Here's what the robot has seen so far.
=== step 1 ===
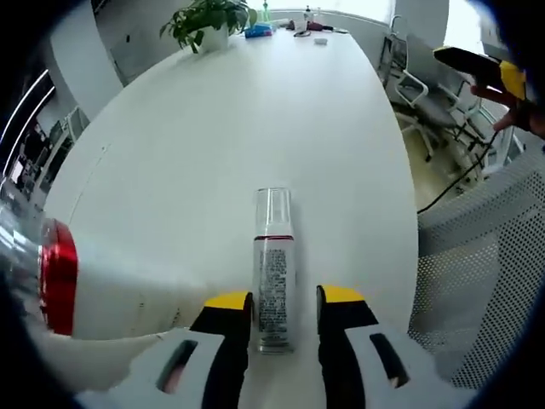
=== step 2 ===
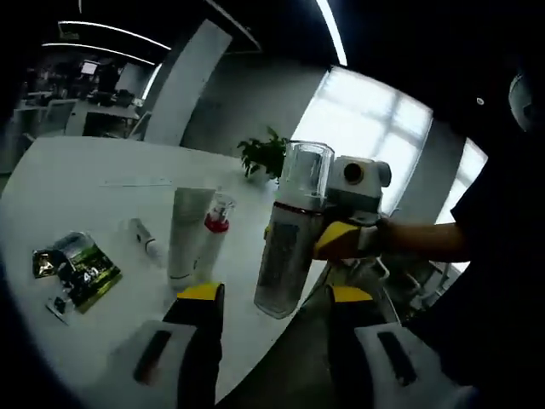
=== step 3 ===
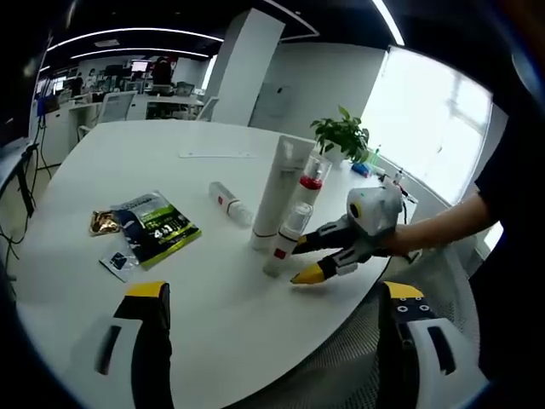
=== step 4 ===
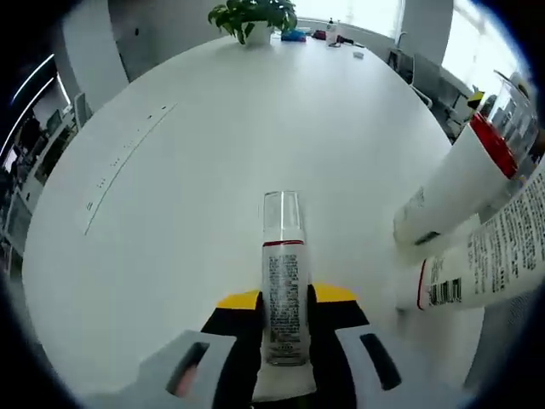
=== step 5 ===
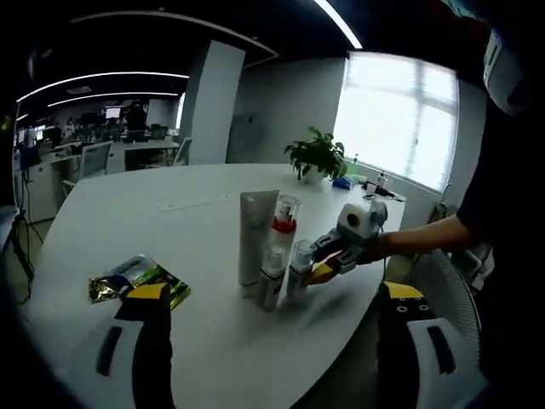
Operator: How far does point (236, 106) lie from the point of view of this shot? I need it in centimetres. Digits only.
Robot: 375.2
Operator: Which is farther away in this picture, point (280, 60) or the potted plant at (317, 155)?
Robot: point (280, 60)
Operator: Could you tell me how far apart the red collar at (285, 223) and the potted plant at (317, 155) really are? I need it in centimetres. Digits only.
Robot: 81.8
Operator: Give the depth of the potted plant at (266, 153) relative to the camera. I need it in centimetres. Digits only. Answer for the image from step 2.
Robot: 102.9
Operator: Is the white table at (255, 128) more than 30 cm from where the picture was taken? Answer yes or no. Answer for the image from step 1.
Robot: no
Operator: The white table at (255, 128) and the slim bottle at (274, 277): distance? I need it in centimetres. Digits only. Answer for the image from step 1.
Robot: 18.3
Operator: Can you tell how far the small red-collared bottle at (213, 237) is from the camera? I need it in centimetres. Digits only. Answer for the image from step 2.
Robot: 26.6
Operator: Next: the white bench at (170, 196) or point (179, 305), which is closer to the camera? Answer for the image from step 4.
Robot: point (179, 305)
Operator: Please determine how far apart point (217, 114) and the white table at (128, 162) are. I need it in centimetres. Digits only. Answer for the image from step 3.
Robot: 267.8
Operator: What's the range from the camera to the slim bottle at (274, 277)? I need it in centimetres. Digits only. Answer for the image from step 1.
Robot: 10.6
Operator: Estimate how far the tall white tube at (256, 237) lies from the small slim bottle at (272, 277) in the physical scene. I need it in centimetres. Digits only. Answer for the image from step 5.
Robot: 5.9
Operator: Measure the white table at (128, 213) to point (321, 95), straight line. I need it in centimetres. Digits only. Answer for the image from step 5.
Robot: 292.8
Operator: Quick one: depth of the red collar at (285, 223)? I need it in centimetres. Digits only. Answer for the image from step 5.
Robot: 28.1
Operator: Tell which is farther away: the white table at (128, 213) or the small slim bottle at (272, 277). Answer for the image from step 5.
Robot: white table
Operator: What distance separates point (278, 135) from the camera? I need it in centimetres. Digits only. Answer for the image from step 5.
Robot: 310.5
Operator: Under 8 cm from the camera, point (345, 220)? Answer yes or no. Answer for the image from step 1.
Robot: no
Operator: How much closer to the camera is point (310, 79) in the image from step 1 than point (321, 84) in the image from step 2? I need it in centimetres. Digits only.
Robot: 204.7
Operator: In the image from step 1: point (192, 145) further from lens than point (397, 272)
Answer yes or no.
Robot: yes
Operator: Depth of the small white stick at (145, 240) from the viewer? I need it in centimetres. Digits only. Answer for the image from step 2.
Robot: 27.5
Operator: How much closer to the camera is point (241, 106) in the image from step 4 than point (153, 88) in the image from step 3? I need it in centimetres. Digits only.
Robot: 205.7
